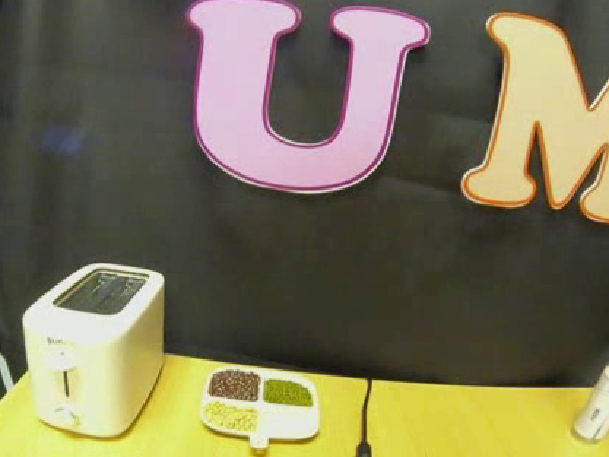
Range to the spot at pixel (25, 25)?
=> ~57.9cm
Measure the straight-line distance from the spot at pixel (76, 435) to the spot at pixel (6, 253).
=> ~37.8cm
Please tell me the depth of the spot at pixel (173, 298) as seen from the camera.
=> ~67.6cm
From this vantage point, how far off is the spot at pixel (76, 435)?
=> ~44.8cm
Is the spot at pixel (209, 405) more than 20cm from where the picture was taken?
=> yes
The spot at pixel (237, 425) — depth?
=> ~52.2cm
